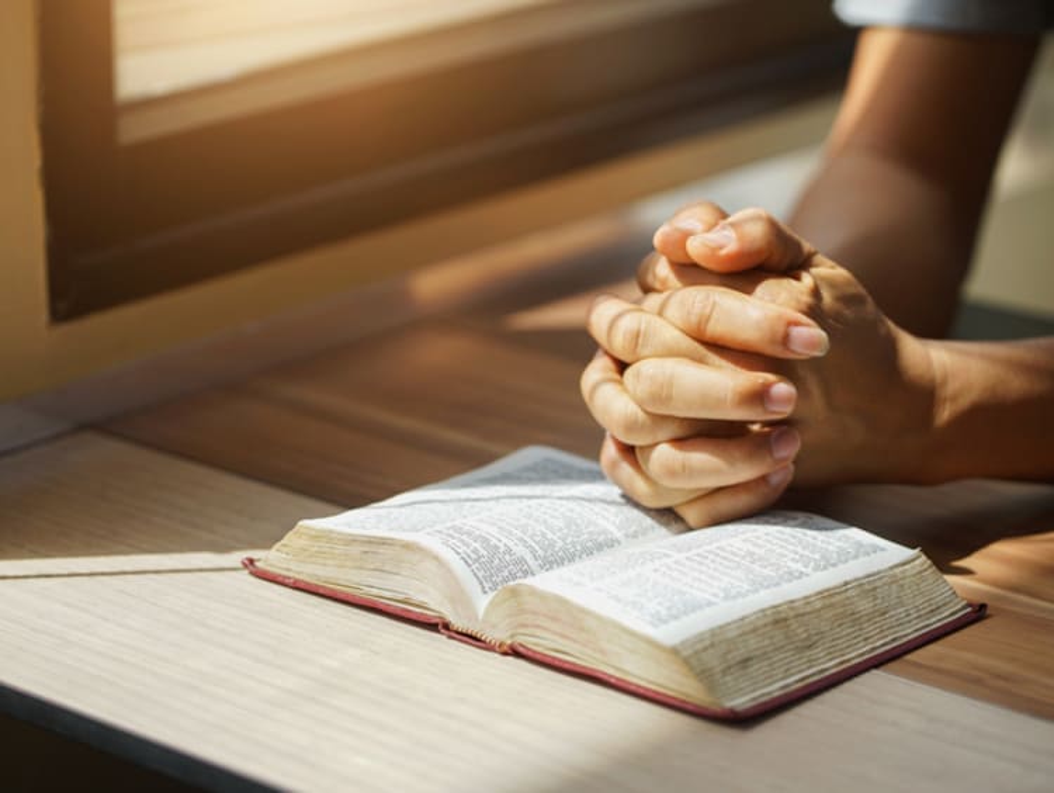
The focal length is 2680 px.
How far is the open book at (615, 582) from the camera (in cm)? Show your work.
Opposite edges: (247, 559), (983, 614)
True size: about 21.1 cm
Size in pixels = sqrt((983 - 247)^2 + (614 - 559)^2) = 738 px
Depth = focal length * true size / size in pixels = 2680 * 21.1 / 738 = 76.6 cm
